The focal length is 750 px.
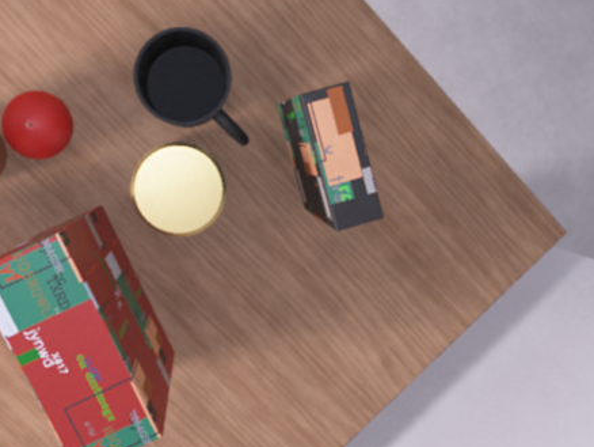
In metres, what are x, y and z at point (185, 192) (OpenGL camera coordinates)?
(-0.100, 0.028, -0.669)

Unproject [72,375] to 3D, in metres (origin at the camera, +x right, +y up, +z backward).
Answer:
(-0.151, -0.102, -0.503)

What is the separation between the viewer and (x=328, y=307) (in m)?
0.73

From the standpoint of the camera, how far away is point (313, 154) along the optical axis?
547 millimetres

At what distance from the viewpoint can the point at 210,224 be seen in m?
0.71

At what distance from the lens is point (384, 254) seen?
2.405 ft

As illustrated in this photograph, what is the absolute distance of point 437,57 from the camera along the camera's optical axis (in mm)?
1486

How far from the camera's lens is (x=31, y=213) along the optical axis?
0.69m

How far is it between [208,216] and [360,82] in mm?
192

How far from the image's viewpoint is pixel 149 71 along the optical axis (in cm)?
68.3

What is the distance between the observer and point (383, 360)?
0.74 meters

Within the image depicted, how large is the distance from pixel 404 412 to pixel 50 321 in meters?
0.47

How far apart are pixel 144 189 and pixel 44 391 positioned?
218mm

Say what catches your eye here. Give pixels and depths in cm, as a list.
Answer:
- can (178, 189): 66.8 cm
- box (83, 337): 50.2 cm
- mug (186, 80): 68.8 cm
